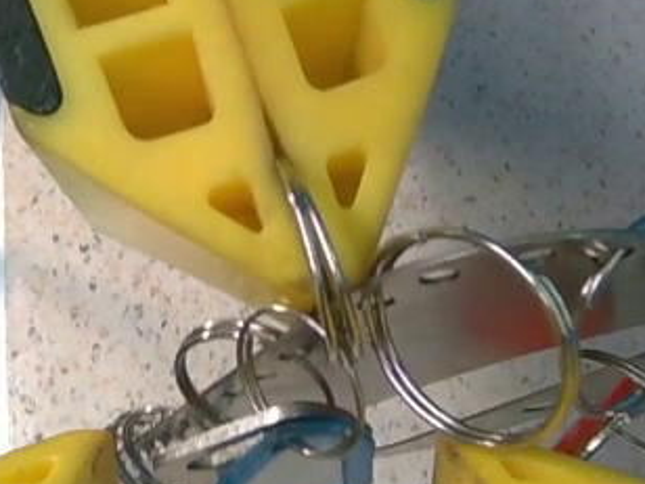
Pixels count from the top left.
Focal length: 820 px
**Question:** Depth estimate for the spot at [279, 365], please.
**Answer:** Close to 10.1 centimeters.

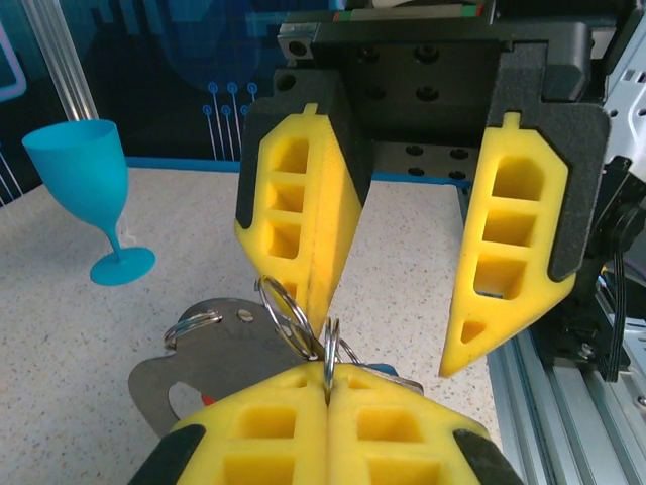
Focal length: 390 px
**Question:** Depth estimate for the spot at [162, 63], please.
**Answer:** Close to 68.2 centimeters.

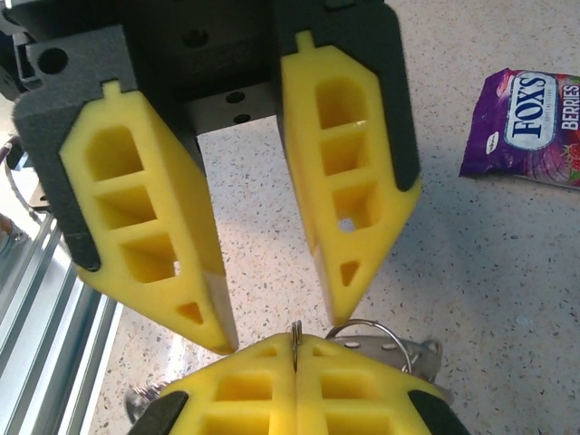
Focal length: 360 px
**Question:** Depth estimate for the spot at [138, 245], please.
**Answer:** Close to 7.8 centimeters.

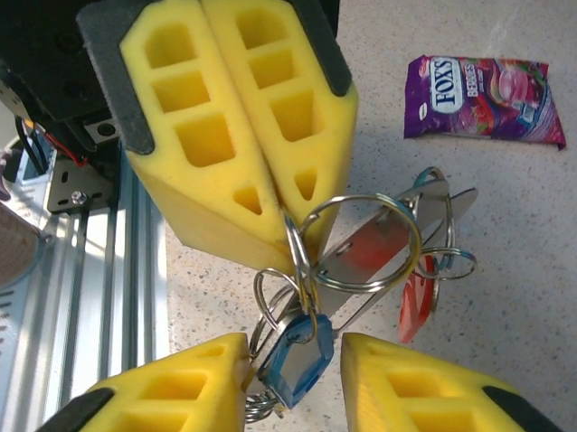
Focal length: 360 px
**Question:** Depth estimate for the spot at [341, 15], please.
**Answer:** Close to 54.6 centimeters.

